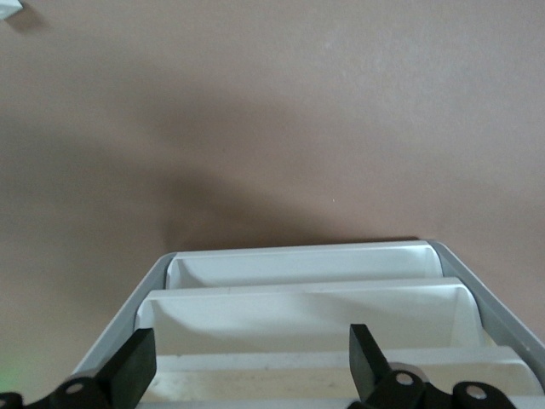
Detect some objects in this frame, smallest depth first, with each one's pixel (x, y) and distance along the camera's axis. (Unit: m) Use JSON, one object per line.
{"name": "white plastic object", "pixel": [307, 375], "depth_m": 0.193}
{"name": "white plastic object", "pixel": [428, 313], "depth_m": 0.254}
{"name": "white plastic drawer unit", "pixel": [269, 327], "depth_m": 0.265}
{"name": "white plastic object", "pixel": [413, 259], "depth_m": 0.310}

